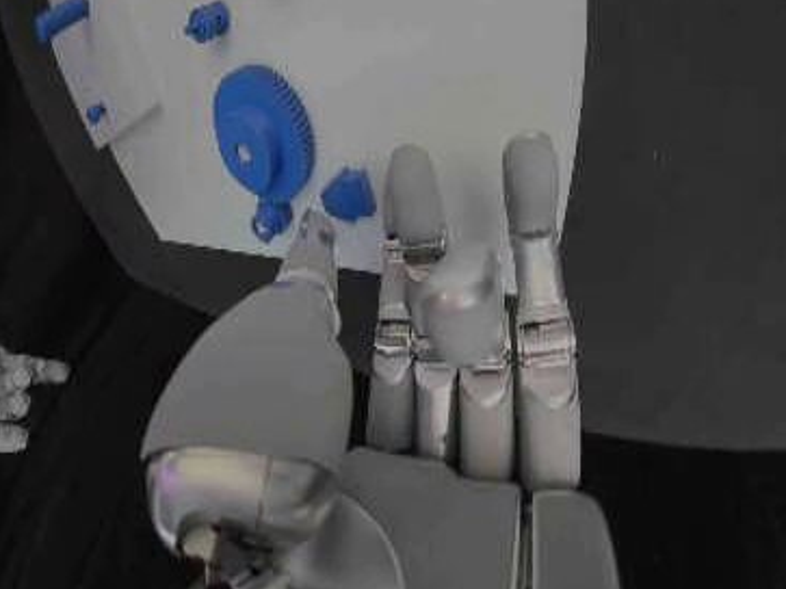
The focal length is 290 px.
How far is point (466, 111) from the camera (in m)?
0.102
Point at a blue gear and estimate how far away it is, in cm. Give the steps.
Location: (263, 141)
Opposite edges: (238, 70), (291, 204)
Apparent size = sqrt((291 - 238)^2 + (204 - 70)^2) = 144 px
Real size: about 6.4 cm
Distance from the camera = focal length * real size / apparent size = 290 * 6.4 / 144 = 12.9 cm
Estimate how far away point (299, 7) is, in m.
0.099
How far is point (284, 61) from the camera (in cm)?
11.8
